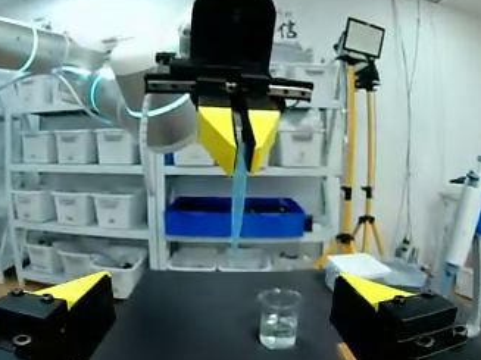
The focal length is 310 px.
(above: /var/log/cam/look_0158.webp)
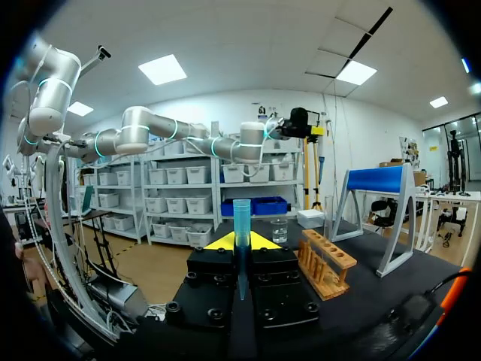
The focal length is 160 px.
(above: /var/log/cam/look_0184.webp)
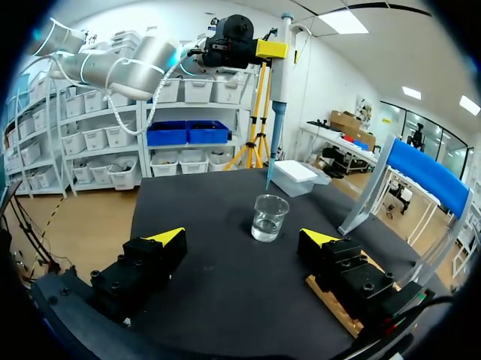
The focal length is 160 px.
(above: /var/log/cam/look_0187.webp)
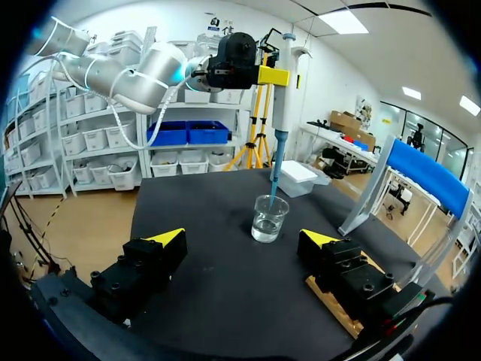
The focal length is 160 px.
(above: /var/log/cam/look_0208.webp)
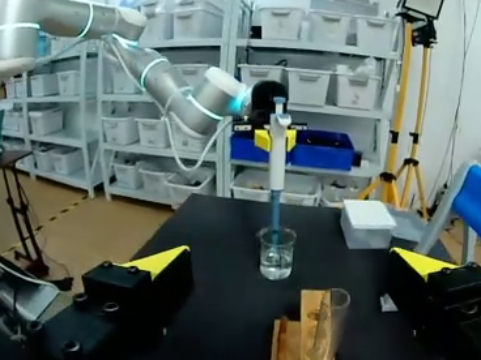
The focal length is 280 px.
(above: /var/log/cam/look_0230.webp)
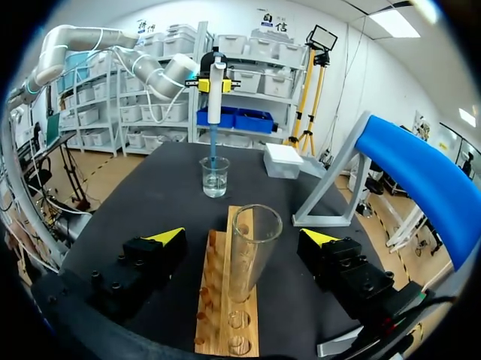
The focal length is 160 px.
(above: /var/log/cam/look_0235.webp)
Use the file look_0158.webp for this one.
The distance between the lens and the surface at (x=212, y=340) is 0.5 meters.
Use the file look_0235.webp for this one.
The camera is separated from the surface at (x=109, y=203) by 0.3 meters.
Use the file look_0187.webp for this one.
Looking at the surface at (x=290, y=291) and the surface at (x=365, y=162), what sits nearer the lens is the surface at (x=290, y=291).
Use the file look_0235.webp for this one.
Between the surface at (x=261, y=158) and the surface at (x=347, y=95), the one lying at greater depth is the surface at (x=347, y=95).
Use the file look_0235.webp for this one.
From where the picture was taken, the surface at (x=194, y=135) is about 1.8 meters away.
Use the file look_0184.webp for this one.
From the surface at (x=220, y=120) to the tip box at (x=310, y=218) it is 2.3 meters.
